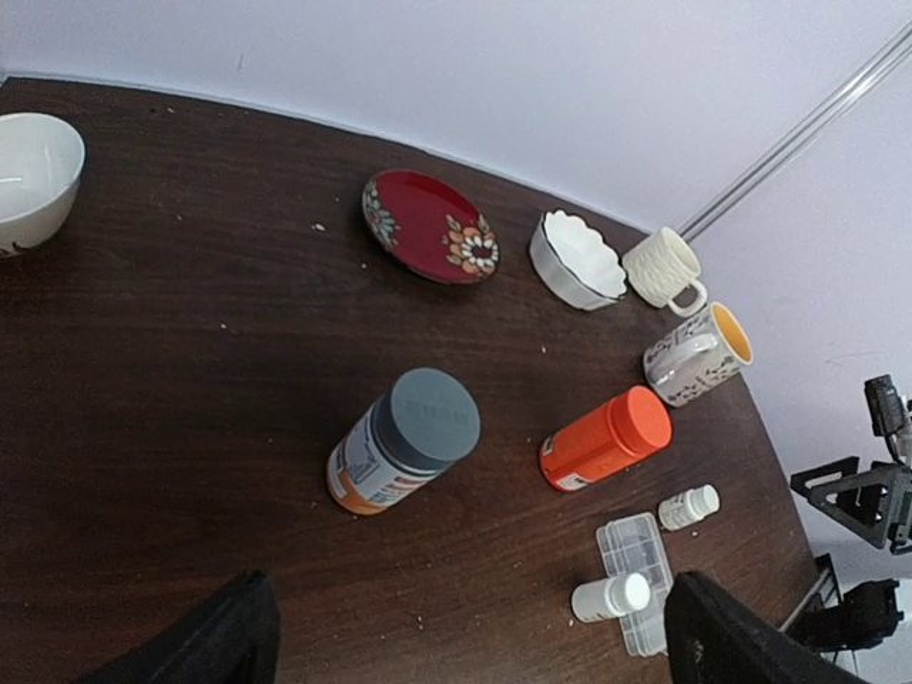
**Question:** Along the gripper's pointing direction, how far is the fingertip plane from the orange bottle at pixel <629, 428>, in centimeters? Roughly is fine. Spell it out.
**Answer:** twenty-two centimetres

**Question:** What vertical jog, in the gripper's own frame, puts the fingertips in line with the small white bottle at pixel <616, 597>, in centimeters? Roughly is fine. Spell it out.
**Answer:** down: twenty centimetres

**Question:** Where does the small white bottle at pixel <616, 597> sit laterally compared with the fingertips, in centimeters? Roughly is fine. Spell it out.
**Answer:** right: eleven centimetres

